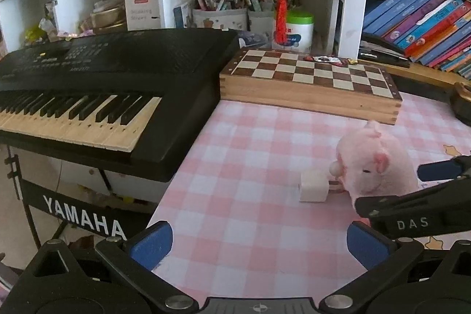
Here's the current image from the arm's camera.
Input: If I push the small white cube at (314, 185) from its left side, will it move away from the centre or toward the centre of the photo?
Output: Away from the centre
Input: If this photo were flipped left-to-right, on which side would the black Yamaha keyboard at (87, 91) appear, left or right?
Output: Right
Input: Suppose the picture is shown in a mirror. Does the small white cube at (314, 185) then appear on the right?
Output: No
